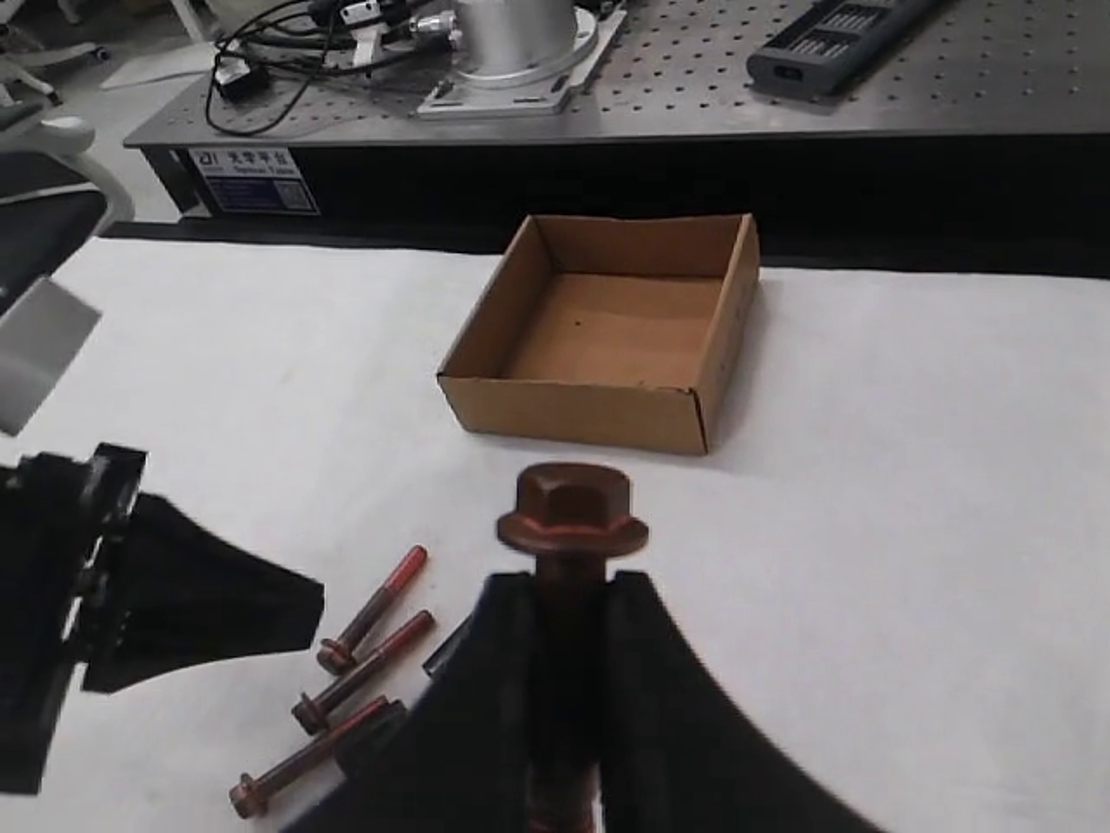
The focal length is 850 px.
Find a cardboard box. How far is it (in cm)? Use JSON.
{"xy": [599, 332], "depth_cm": 52.1}
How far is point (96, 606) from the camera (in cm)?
25.8
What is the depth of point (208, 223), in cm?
76.7
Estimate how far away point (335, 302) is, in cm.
61.1
